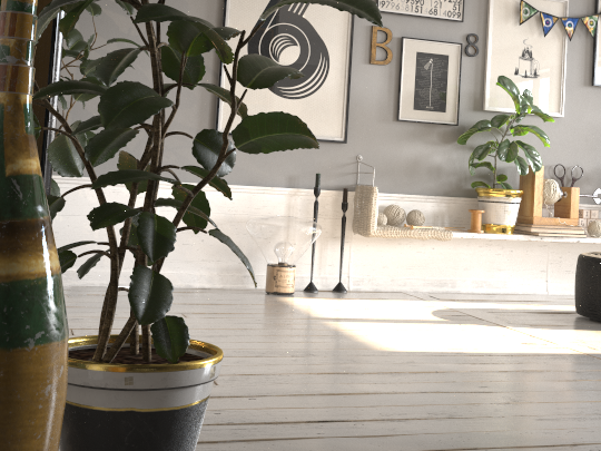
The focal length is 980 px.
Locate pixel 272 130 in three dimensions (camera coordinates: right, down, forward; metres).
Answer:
(-0.06, -0.19, 1.98)

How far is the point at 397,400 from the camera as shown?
3.10m

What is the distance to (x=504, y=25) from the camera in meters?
6.23

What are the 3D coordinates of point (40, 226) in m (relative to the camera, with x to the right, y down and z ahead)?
(-0.36, 0.00, 1.39)

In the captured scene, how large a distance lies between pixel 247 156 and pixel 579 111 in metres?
2.28

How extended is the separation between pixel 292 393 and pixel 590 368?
133 centimetres

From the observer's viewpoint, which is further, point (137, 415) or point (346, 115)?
point (346, 115)

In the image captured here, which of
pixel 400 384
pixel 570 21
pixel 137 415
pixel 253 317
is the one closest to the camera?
pixel 137 415

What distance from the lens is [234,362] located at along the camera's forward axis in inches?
141

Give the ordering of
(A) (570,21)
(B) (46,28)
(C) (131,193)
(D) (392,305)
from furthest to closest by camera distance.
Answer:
(A) (570,21) → (D) (392,305) → (B) (46,28) → (C) (131,193)

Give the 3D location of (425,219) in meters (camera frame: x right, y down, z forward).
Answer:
(0.79, -0.03, 6.18)

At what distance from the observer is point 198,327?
4312 mm

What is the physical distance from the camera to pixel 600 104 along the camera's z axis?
6.49 m

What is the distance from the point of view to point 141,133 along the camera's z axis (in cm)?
565

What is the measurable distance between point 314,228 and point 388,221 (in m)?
0.65

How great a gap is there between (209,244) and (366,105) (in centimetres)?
127

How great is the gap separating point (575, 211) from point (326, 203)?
5.25 ft

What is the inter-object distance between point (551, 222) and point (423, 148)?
926mm

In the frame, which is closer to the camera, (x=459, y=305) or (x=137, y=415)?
(x=137, y=415)

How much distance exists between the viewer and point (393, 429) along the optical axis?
2.75m

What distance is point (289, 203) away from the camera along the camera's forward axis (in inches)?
233

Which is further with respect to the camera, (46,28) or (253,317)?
(253,317)

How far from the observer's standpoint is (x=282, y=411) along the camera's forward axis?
2.88 meters
